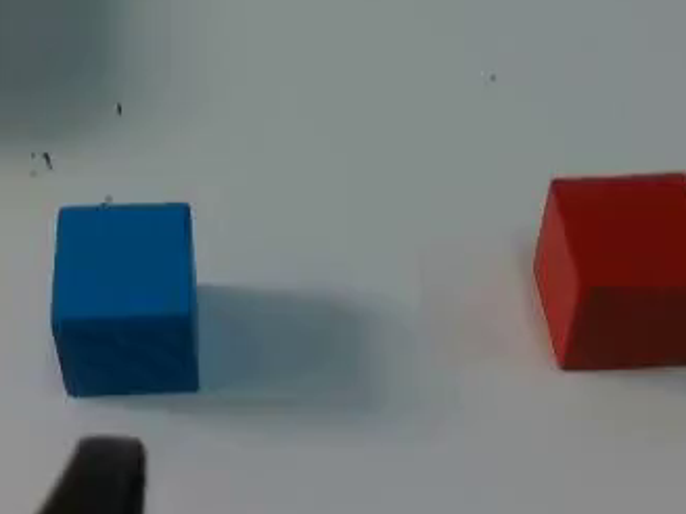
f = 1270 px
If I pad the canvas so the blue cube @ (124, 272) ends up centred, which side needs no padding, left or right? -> right
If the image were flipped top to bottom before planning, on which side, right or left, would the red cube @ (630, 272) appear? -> right
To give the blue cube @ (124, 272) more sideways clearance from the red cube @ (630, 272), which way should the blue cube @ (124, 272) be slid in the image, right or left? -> left
